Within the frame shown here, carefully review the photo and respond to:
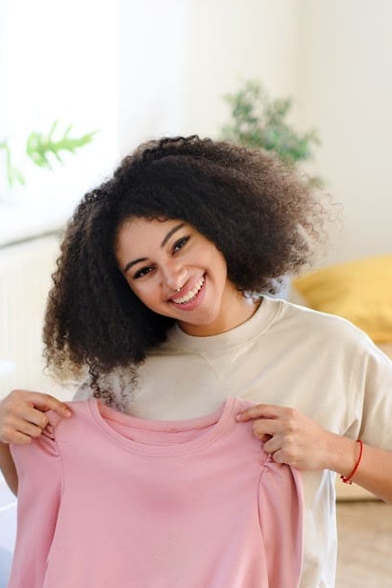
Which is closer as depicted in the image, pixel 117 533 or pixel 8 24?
pixel 117 533

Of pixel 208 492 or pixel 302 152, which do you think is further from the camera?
pixel 302 152

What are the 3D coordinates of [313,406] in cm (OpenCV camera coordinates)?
(17, 16, 204)

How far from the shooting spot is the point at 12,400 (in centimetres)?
210

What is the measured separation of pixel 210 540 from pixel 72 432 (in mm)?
259

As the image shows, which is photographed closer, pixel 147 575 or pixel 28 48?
pixel 147 575

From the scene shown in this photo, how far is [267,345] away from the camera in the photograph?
6.88 feet

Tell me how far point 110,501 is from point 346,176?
2.65m

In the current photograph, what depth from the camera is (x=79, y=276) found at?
2100mm

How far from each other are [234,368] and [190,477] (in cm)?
18

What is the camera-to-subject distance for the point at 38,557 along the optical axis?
6.88ft

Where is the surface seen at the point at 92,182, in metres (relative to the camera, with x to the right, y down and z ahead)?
(-0.29, -0.31, 3.99)

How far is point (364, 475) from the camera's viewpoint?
2.00 meters

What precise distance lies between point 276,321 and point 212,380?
13 centimetres

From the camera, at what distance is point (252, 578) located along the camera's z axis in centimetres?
199

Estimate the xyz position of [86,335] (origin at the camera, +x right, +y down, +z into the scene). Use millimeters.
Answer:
(-160, 61, 2106)

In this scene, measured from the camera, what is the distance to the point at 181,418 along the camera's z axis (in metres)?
2.08

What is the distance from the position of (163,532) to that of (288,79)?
2.76 metres

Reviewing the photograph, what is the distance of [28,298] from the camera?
153 inches

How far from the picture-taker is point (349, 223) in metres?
4.58

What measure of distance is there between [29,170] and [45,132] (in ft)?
0.45
